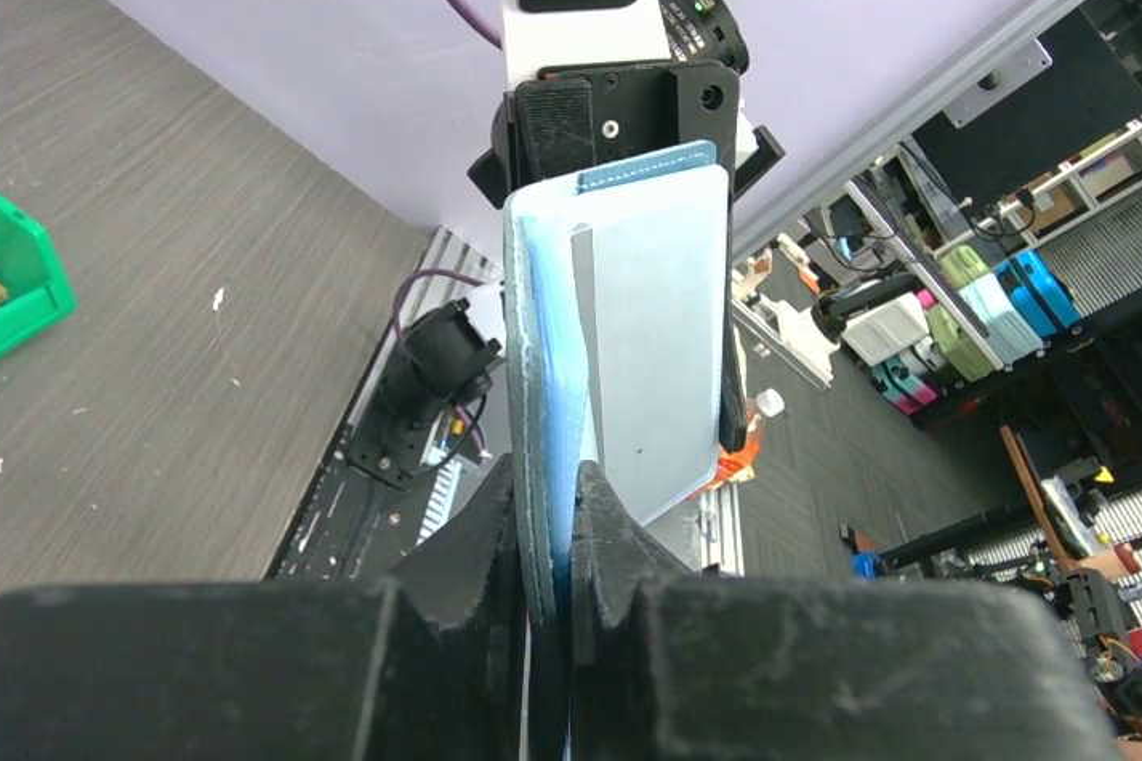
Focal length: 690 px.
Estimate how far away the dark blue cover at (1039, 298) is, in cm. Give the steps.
True size: about 52.1 cm
Opposite edges: (1008, 260), (1065, 329)
Size in the image = sqrt((1065 - 1008)^2 + (329 - 260)^2) = 89 px
Distance from the camera = focal length * true size / size in the image = 690 * 52.1 / 89 = 403.9 cm
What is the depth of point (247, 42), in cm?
77.9
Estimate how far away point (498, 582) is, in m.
0.078
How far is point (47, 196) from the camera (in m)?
0.578
